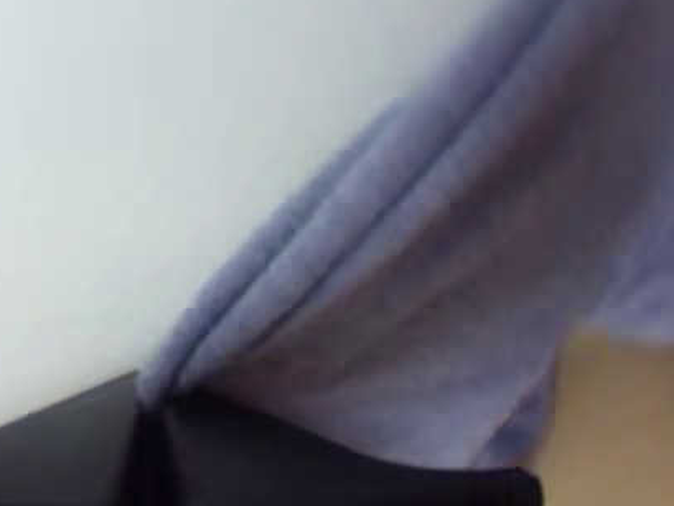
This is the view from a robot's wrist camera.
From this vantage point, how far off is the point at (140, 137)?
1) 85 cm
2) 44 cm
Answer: 2) 44 cm
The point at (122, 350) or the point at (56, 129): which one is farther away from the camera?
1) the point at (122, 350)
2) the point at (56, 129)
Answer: 1) the point at (122, 350)
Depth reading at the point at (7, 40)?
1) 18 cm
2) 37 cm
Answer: 2) 37 cm
